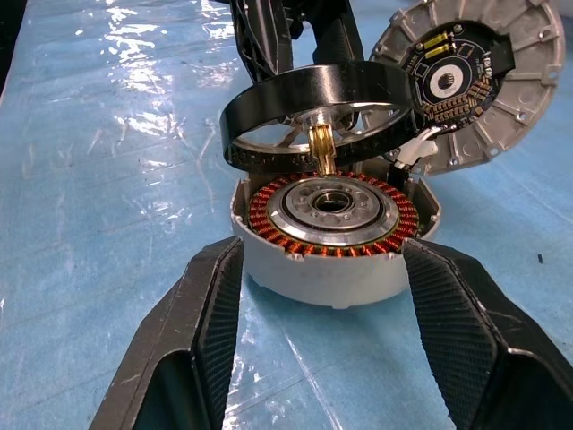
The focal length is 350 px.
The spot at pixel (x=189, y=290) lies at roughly 7.4 centimetres from the camera.
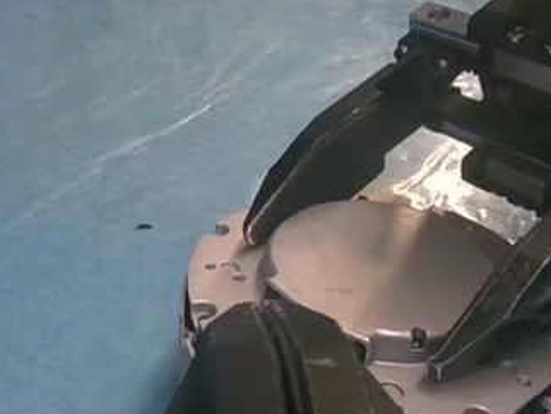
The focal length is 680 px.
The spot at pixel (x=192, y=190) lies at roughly 27.6 centimetres from the camera.
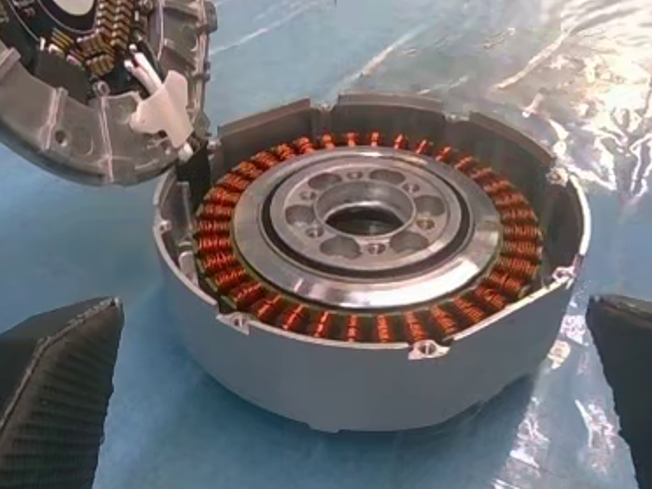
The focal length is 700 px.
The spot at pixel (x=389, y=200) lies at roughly 16.5 centimetres from the camera.
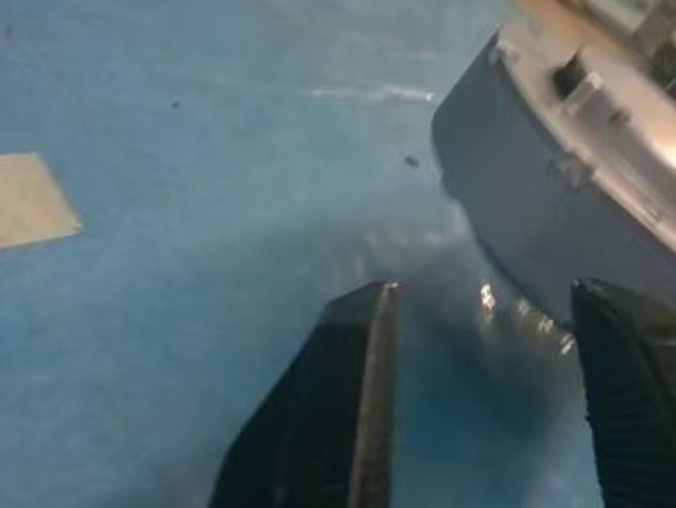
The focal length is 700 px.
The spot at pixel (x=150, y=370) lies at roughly 14.5 centimetres from the camera.
